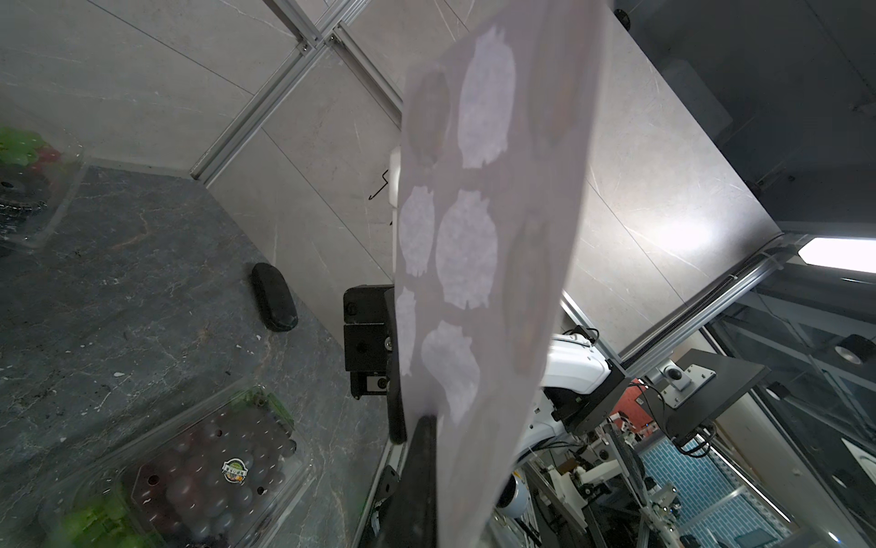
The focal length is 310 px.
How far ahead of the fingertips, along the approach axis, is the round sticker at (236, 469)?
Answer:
around 12.6 centimetres
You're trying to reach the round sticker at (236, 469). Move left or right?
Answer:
left
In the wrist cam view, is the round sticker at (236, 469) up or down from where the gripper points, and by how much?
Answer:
down 22.8 centimetres
